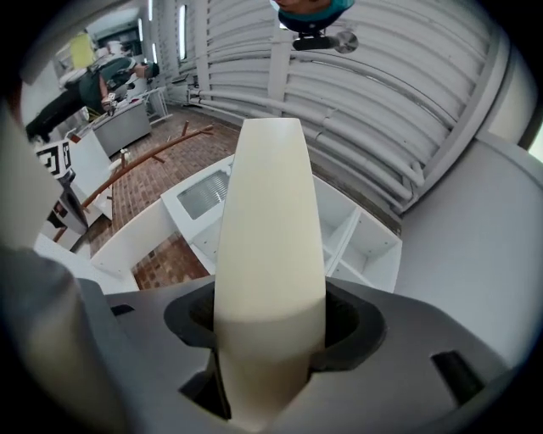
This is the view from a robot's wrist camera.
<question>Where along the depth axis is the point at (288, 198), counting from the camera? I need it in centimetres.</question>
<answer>Somewhere near 9.6 cm.</answer>
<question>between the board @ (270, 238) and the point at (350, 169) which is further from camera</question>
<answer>I'd go with the point at (350, 169).</answer>
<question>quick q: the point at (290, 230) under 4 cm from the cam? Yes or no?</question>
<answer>No</answer>
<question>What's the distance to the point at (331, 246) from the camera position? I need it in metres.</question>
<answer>0.521 m.</answer>
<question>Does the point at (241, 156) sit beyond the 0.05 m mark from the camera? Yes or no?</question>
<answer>Yes</answer>
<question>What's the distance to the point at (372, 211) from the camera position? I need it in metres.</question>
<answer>Approximately 1.005 m.</answer>
